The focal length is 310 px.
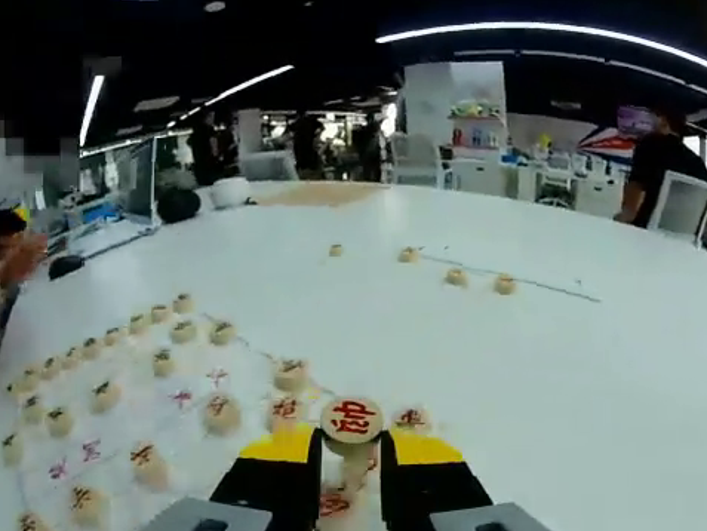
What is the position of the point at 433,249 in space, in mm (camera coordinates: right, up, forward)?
(119, 24, 459)

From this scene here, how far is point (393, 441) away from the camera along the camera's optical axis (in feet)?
0.315

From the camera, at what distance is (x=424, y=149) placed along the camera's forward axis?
258.7 centimetres

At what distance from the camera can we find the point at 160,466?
0.420ft

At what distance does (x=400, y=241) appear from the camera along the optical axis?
502mm

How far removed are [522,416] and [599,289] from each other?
261 millimetres

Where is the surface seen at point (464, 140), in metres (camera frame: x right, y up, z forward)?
(1.378, 1.573, 3.521)

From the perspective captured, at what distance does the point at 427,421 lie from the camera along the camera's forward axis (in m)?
0.161

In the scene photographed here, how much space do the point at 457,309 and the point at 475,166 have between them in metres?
2.994

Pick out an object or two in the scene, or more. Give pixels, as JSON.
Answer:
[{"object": "chessboard", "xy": [92, 451]}]

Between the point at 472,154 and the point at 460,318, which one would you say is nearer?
the point at 460,318

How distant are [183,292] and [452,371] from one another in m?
0.330

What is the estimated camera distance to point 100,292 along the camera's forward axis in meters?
0.372

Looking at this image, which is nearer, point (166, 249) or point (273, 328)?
point (273, 328)

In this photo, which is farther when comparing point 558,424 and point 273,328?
point 273,328

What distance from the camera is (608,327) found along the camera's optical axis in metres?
0.240

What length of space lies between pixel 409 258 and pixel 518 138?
497.1cm

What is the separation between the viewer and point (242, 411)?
18.6 centimetres
